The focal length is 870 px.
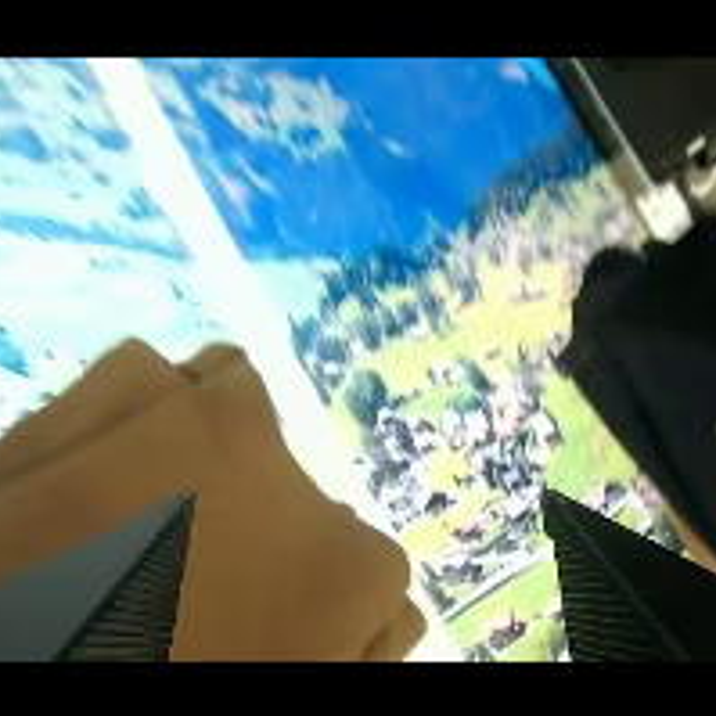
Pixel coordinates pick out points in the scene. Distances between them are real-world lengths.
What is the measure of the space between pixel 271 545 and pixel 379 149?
29.8 cm

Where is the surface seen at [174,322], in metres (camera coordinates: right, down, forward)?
(-0.089, -0.017, 0.418)

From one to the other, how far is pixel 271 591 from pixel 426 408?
6.27 inches

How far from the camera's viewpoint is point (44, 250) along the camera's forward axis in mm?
396

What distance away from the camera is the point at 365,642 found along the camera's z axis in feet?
1.275

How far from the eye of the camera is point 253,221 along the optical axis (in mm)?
480

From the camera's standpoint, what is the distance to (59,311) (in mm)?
385

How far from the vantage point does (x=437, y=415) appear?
0.495m

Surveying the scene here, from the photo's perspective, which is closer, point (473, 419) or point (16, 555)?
point (16, 555)

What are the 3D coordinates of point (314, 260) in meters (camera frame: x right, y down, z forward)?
(-0.025, -0.055, 0.493)

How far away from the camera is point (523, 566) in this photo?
0.483m

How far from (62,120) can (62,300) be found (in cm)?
10.6

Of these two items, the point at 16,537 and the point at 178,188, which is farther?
the point at 178,188

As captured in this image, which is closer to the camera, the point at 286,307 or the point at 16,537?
the point at 16,537

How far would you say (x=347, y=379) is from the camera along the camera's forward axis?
46.7 cm

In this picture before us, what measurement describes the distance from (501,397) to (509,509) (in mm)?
73

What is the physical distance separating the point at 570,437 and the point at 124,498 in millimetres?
308

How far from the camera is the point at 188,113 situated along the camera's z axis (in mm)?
491

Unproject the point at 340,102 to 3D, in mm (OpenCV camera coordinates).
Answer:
(-12, -169, 575)

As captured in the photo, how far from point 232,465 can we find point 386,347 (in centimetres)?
14.0

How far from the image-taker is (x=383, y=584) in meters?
0.407
